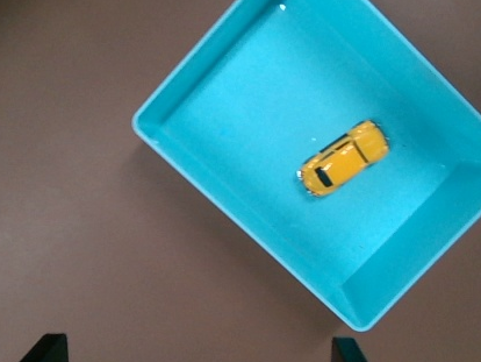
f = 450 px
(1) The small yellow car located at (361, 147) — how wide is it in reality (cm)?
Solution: Somewhere near 4.2cm.
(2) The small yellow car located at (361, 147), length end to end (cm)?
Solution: around 10.7cm
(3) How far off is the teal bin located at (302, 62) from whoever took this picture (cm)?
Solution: It's roughly 53.2cm from the lens.
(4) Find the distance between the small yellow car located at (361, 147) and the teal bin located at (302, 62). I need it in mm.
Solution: About 122mm apart.
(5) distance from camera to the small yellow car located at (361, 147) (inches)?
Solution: The small yellow car located at (361, 147) sits about 20.2in away.
